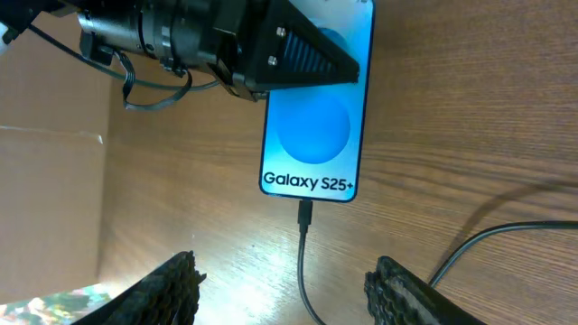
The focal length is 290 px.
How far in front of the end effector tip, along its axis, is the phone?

The phone: 15.2 cm.

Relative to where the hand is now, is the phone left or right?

That's right.

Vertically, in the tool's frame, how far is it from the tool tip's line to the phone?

Should be 1.0 cm up.

